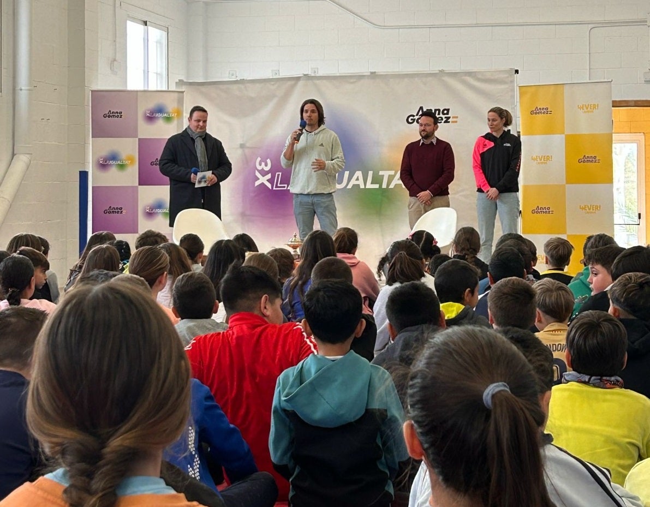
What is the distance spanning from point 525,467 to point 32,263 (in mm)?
2755

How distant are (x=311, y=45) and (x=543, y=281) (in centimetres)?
704

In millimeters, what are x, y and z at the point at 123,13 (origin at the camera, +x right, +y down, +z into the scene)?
(-2086, -2481, 8133)

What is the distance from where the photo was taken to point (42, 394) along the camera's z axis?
823mm

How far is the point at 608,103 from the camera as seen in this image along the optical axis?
691 cm

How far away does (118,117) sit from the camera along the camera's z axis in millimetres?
7168

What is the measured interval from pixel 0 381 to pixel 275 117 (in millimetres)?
6271

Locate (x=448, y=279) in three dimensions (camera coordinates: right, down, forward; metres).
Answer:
(0.47, 0.10, 2.98)

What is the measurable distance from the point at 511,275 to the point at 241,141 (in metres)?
4.69

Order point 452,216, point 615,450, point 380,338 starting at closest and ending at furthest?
point 615,450
point 380,338
point 452,216

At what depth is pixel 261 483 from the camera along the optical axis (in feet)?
6.05

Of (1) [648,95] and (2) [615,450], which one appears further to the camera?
(1) [648,95]

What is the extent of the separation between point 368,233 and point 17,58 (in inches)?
136

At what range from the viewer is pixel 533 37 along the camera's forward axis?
8.78 m

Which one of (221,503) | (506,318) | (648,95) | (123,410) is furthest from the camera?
(648,95)

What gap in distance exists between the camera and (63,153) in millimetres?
7055

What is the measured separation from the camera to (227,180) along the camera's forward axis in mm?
7820

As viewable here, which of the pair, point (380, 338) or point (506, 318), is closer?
point (506, 318)

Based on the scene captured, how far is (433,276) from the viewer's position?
3873 mm

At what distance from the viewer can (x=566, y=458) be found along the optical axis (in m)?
1.23

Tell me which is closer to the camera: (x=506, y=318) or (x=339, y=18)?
(x=506, y=318)

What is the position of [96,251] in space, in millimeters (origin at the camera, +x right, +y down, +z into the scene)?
(-978, -9, 3367)

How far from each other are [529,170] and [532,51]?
7.70ft
